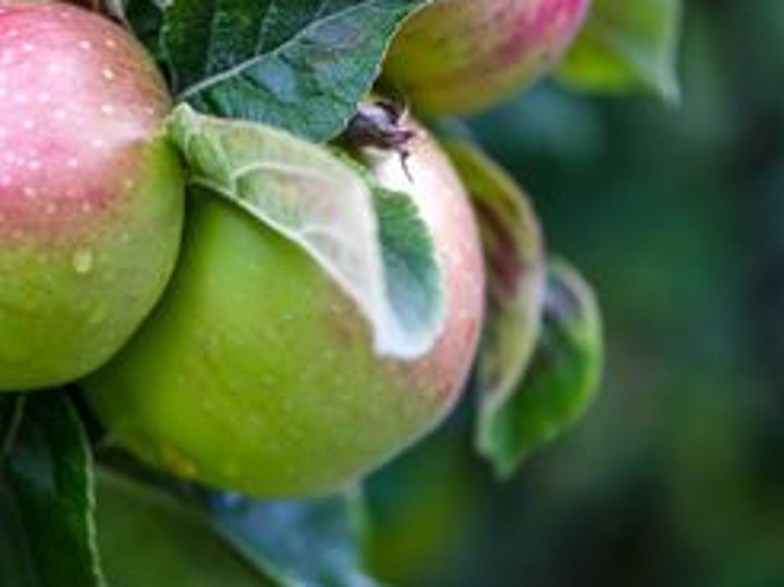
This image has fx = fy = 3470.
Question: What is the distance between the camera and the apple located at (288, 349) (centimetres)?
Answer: It's roughly 61.4 cm from the lens.

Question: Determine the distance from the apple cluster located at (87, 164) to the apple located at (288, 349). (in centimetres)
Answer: I'd say 5.0 cm.

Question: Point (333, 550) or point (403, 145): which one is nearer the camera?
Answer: I'd say point (403, 145).

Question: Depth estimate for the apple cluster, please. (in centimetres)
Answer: Looks like 60.3 cm.

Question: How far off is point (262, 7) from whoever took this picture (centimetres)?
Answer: Roughly 62.3 cm from the viewpoint.

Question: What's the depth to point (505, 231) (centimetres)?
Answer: About 69.5 cm from the camera.

